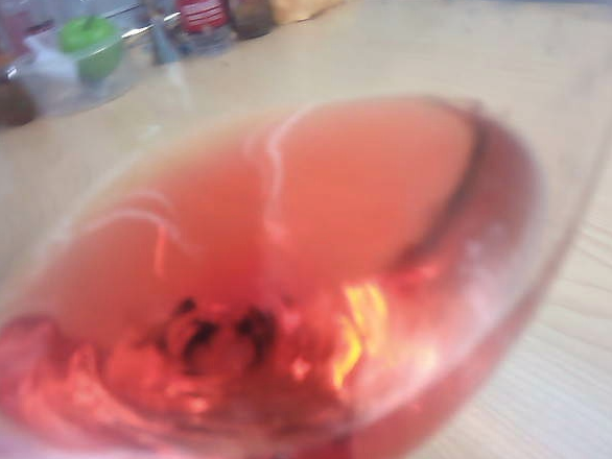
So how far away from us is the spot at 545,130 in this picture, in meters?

0.352 meters.

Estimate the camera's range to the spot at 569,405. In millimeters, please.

172 millimeters.

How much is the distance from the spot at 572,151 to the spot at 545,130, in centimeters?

4.3 centimeters.

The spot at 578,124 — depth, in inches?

13.4 inches.

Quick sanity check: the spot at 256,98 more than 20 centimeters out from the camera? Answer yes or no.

Yes.

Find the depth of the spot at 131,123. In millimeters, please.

604 millimeters.

